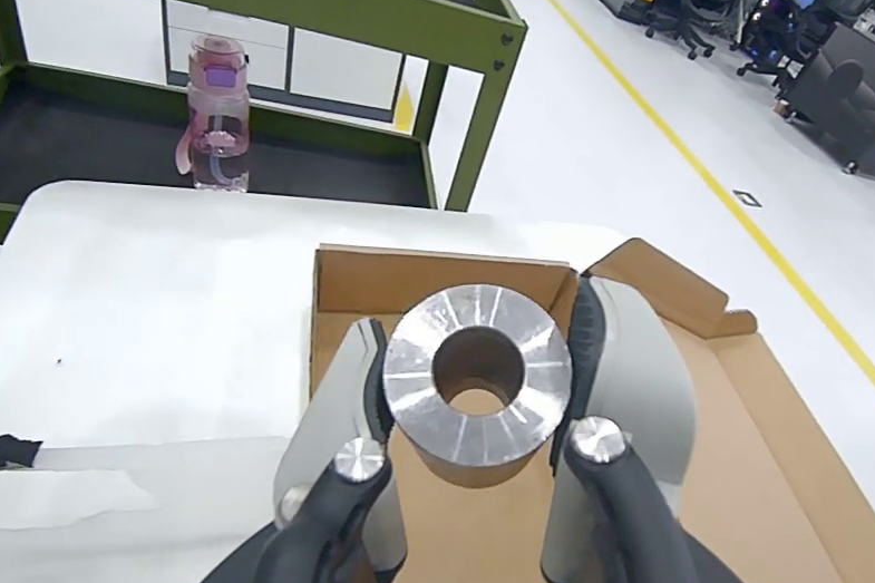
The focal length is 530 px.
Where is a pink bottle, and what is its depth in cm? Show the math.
Pixel: (216, 137)
Endpoints: (190, 112), (249, 114)
Size in pixels = √((249 - 190)² + (114 - 112)²) = 59 px
Physical size ≈ 7.3 cm
Distance = focal length · physical size / size in pixels = 530 · 7.3 / 59 = 65.6 cm
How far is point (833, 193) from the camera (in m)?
2.783
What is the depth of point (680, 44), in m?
3.925
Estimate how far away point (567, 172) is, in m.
2.004
